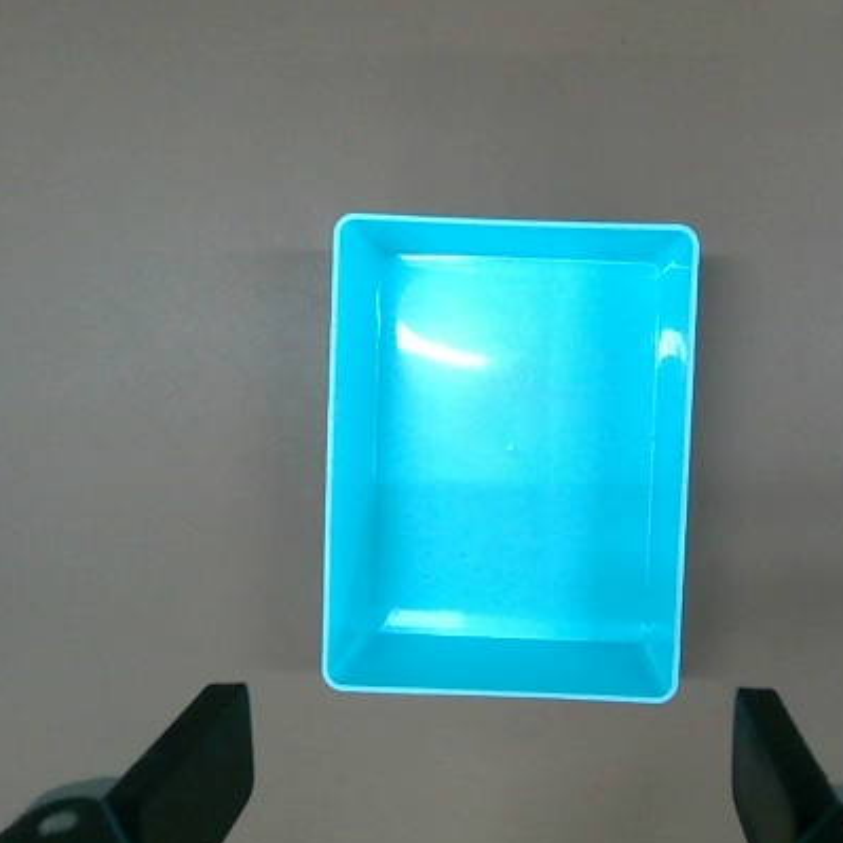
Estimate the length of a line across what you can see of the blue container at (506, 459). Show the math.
Physical span ≈ 32.7 cm
Edges: (501, 696), (517, 223)
Apparent span = √((517 - 501)² + (696 - 223)²) = 473 px
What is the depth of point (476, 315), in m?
0.642
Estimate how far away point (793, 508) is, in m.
0.648
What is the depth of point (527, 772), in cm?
65.7
